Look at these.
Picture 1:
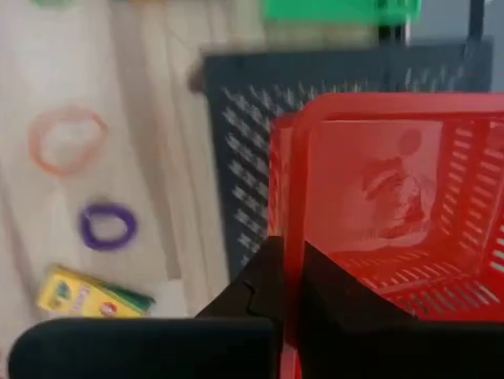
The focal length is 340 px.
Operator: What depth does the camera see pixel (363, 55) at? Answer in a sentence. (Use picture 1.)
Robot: The camera sees pixel (363, 55) at a depth of 22.2cm.
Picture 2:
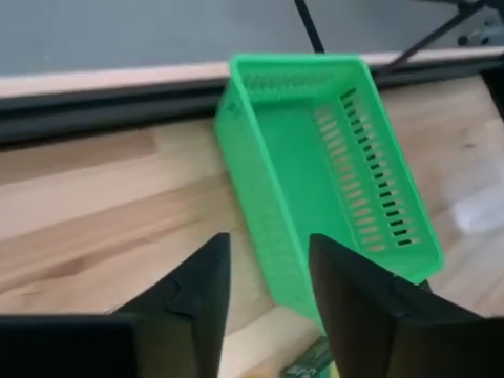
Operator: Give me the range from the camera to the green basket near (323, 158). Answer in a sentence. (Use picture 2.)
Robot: Seen from the camera, the green basket near (323, 158) lies at a depth of 26.9cm.
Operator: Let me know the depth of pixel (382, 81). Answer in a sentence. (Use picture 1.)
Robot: By my estimate, pixel (382, 81) is 22.8cm from the camera.
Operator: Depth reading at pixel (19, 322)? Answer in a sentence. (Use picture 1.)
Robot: The depth at pixel (19, 322) is 32.7cm.
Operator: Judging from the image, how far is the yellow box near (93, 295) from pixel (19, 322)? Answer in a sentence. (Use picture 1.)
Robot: The Euclidean distance from the yellow box near (93, 295) to pixel (19, 322) measures 7.7cm.
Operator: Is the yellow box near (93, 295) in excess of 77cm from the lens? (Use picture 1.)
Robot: no
